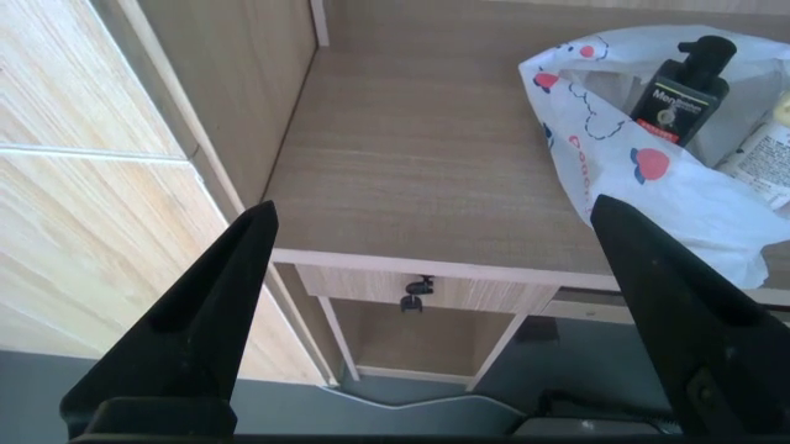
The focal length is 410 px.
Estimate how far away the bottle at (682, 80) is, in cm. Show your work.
Actual size ≈ 6.1 cm
Edges: (662, 66), (718, 106)
Size in pixels = √((718 − 662)² + (106 − 66)²) = 69 px
Depth = focal length × actual size / size in pixels = 410 × 6.1 / 69 = 36.2 cm
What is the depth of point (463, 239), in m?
0.391
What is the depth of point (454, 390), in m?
0.994
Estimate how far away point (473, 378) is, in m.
0.874
